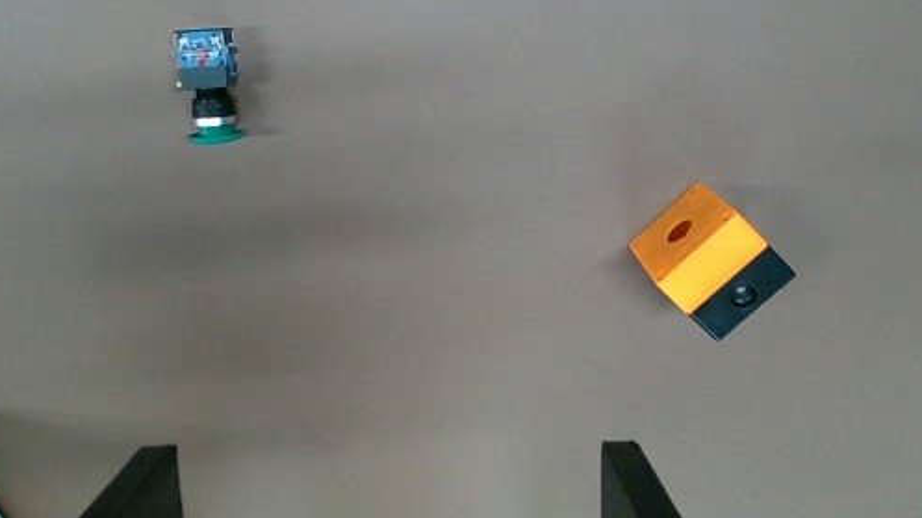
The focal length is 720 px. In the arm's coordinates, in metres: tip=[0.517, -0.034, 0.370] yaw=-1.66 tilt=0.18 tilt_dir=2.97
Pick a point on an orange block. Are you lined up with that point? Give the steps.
Orange block: at (700, 242)
Going straight down, the gripper lands at: (425, 128)
Offset right in the image: about 0.185 m
Offset up in the image: about -0.066 m
Image right, in the arm's axes = (cos(yaw), sin(yaw)) = (cos(-1.66), sin(-1.66)) = (-0.089, -0.996)
Image up, in the arm's axes = (-sin(yaw), cos(yaw)) = (0.996, -0.089)
Move = offset right * image right + offset up * image up = 0.185 * (-0.089, -0.996) + (-0.066) * (0.996, -0.089) = (-0.082, -0.178) m
Target = tip + move = (0.517, -0.034) + (-0.082, -0.178) = (0.435, -0.212) m
Length of the move = sqrt((-0.082)^2 + (-0.178)^2) = 0.196 m
Lined up (within 0.02 m)? 0.196 >= 0.02, so no
